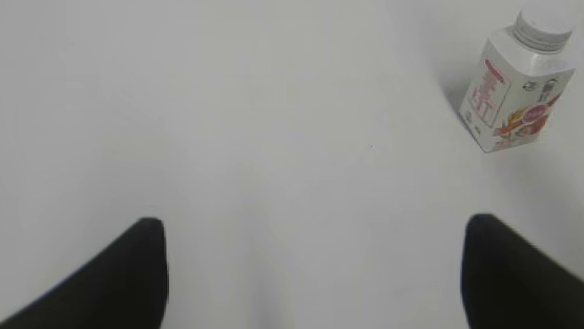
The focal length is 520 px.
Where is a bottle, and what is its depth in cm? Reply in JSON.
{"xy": [516, 93], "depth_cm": 35.5}
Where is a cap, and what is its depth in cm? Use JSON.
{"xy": [544, 24], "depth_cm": 34.8}
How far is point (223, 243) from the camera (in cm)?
34.6
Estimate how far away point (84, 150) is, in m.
0.394
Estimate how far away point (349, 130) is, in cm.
41.0
